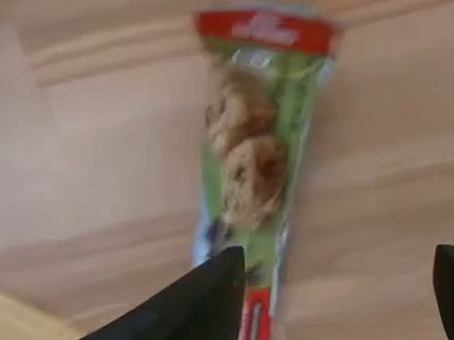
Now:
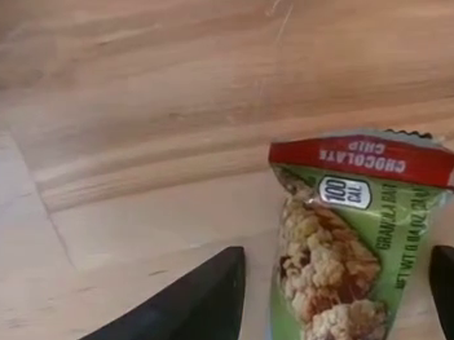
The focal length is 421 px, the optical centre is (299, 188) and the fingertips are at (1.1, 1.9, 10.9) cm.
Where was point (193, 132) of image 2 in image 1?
[150, 19]
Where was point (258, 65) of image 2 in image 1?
out of view
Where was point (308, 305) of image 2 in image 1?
[225, 144]
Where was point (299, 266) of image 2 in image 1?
[218, 114]
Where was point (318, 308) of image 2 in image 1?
[232, 145]
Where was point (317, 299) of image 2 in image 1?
[231, 138]
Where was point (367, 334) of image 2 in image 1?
[271, 167]
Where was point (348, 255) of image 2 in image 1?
[253, 102]
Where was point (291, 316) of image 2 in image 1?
[214, 156]
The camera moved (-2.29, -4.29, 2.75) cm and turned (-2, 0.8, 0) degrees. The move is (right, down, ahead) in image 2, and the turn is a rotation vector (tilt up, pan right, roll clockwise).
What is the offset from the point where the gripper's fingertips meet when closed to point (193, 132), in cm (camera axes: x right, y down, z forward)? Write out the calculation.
Match in image 1: (150, 19)
Lens distortion: small
Without the rotation = (150, 19) rotated by (2, -0.8, 0) degrees = (141, 1)
Disparity in y = 1 - 132 = -131 px
Pixels from centre = 1 - 188 = -187 px
Depth = (focal length × move down - pixels from centre × move ahead) / disparity = (421 × (-4.29) - (-187) × 2.75) / (-131) = (-1806.09 - (-514.25)) / (-131) = -1291.84 / (-131) = 9.9 cm
Right of the camera = (x - centre x) × depth / focal length = (193 - 299) × 9.9 / 421 = -2.5 cm
Down from the camera = (y - centre y) × depth / focal length = (132 - 188) × 9.9 / 421 = -1.3 cm
Offset = (right, down, depth) - fingertips = (-2.5, -1.3, 9.9) - (1.1, 1.9, 10.9) = (-3.6, -3.2, -1.0) cm
Would closing now pinch that exact spot? no
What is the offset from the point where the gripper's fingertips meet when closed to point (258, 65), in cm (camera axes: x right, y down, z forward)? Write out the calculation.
Match in image 1: out of view, so can't triangulate
Depth ≈ 9.2 cm
Right of the camera = (x - centre x) × depth / focal length = (258 - 299) × 9.2 / 421 = -0.9 cm
Down from the camera = (y - centre y) × depth / focal length = (65 - 188) × 9.2 / 421 = -2.7 cm
Offset = (right, down, depth) - fingertips = (-0.9, -2.7, 9.2) - (1.1, 1.9, 10.9) = (-2.0, -4.6, -1.7) cm
Would closing now pinch that exact spot? no
